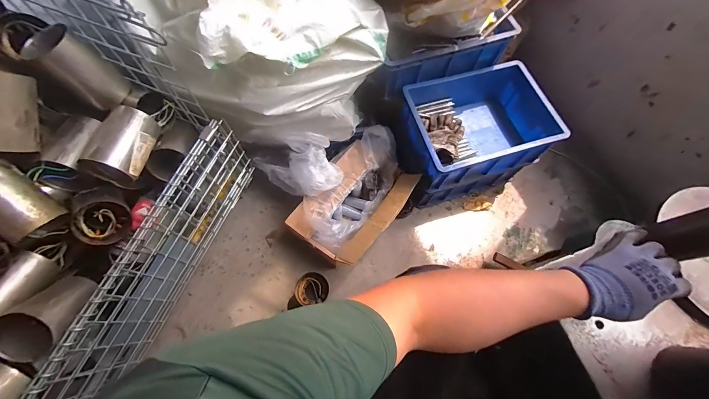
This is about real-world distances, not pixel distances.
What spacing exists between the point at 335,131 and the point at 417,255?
47.0 centimetres

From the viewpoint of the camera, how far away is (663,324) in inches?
19.95

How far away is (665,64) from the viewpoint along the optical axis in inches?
34.05

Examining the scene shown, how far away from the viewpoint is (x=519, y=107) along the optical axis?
0.959 meters

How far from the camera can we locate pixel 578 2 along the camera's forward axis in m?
1.022

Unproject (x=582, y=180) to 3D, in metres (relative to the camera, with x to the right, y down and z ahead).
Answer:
(0.863, -0.072, 1.127)

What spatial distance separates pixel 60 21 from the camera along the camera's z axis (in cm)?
57.6

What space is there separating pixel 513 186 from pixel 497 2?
1.962ft

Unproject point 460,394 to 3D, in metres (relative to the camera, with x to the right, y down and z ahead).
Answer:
(0.303, 0.559, 0.854)

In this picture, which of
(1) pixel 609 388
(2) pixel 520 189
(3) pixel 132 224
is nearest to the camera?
(1) pixel 609 388

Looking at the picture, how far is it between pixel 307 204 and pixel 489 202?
62.3 cm

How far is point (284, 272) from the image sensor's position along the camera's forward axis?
36.70 inches

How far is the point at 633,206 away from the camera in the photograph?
0.984 m

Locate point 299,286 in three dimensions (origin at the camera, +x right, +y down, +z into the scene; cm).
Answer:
(-15.4, 24.1, 82.5)

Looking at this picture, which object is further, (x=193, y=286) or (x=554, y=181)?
(x=554, y=181)

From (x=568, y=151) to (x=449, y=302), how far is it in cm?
110.6

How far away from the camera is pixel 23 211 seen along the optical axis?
0.505m

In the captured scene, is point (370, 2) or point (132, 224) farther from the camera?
point (370, 2)

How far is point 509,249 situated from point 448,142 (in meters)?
0.426

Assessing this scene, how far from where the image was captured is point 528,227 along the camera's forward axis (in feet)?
3.352

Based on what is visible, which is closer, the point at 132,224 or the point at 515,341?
the point at 132,224

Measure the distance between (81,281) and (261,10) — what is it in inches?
25.63

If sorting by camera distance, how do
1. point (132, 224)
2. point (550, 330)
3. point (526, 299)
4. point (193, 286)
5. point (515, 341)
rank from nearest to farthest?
point (526, 299) → point (132, 224) → point (550, 330) → point (515, 341) → point (193, 286)
